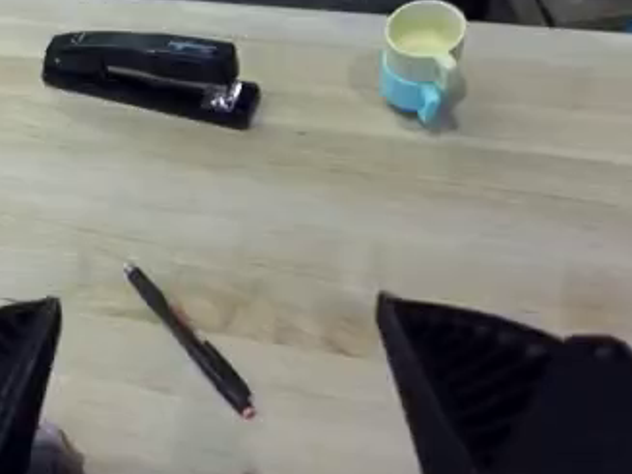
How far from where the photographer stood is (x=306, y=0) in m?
1.89

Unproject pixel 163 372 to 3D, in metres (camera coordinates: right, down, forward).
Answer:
(-0.100, 0.089, 0.453)

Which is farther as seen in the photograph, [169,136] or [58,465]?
[169,136]

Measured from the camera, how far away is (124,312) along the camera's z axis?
47.3cm

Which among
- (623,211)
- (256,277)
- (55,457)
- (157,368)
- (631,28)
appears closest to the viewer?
(55,457)

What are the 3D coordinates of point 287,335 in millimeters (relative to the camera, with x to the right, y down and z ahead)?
(-20, 65, 470)

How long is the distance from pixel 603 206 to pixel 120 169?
350mm

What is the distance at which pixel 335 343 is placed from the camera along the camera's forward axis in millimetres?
468

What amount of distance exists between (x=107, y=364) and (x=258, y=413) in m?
0.10

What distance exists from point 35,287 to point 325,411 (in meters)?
0.22

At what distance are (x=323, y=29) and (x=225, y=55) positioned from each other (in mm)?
131

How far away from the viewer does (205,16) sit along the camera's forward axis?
624mm

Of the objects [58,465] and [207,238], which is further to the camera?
[207,238]

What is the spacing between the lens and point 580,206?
52.9cm

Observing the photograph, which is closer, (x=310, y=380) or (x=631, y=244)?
(x=310, y=380)

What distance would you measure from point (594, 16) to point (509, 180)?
1215mm

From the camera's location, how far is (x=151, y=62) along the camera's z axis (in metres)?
0.53

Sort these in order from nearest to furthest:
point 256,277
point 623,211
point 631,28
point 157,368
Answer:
point 157,368, point 256,277, point 623,211, point 631,28

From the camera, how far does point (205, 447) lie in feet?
1.41

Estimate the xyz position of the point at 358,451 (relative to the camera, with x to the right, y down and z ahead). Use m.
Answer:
(0.025, 0.130, 0.433)

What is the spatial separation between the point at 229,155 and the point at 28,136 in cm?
16.7

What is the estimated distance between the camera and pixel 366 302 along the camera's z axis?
48.4 centimetres

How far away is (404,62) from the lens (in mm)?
516
